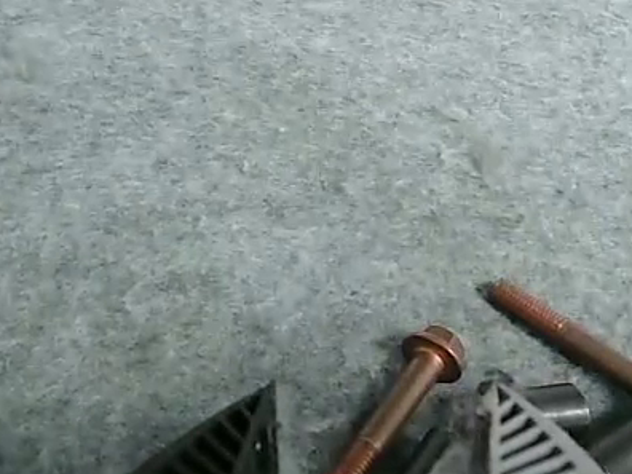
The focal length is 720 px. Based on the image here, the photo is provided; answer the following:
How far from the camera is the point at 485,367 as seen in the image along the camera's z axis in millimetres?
230

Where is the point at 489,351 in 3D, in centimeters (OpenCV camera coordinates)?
(5.7, 3.8, 23.4)

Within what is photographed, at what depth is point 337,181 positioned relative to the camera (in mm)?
280

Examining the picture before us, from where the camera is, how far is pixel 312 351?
0.732ft

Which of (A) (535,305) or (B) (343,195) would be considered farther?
(B) (343,195)

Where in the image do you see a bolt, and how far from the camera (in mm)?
(383, 426), 201 mm

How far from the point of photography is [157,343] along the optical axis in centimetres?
21.6

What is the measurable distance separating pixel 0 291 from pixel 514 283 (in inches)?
6.77

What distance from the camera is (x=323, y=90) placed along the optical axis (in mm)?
319

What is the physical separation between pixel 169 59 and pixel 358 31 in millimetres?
95

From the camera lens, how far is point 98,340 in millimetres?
213

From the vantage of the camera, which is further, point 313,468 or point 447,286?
point 447,286

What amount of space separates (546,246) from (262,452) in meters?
0.185

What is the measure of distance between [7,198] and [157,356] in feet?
0.267

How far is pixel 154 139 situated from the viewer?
27.8cm

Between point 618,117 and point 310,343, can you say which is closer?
point 310,343

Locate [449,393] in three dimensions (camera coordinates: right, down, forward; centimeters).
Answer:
(4.2, 4.9, 22.1)

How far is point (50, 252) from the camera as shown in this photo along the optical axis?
0.233m
